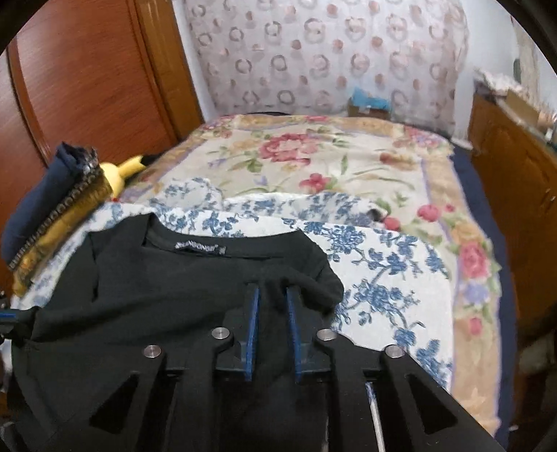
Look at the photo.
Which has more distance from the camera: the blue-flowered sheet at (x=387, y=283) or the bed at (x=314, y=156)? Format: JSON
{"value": "bed"}
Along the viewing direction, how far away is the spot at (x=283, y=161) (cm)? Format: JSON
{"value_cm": 84.4}
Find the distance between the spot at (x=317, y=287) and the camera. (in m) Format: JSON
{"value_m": 0.140}
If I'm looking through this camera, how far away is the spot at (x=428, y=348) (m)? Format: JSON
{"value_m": 0.119}
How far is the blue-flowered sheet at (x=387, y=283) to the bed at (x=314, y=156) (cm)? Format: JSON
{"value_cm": 75.4}
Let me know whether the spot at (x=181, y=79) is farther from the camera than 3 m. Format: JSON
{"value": false}
